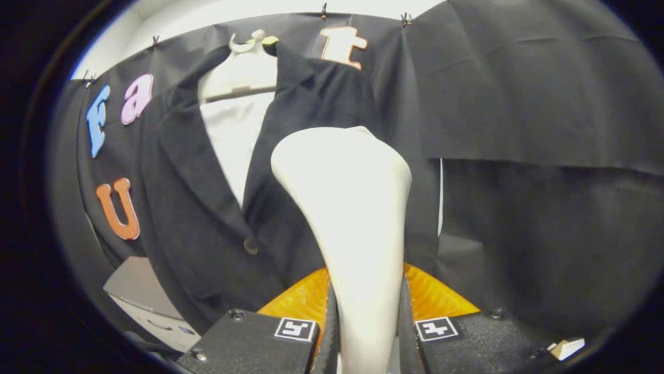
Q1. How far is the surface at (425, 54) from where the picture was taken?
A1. Approx. 0.635 m.

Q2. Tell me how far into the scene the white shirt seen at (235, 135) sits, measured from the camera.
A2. Approx. 0.254 m.

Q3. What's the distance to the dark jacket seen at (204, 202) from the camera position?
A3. Approx. 0.233 m.

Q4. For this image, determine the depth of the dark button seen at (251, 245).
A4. Approx. 0.247 m.

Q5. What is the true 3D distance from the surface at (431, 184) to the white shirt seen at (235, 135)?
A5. Approx. 0.802 m.

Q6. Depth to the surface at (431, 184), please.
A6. Approx. 0.847 m.

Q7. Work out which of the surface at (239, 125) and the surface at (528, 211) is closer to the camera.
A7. The surface at (239, 125).

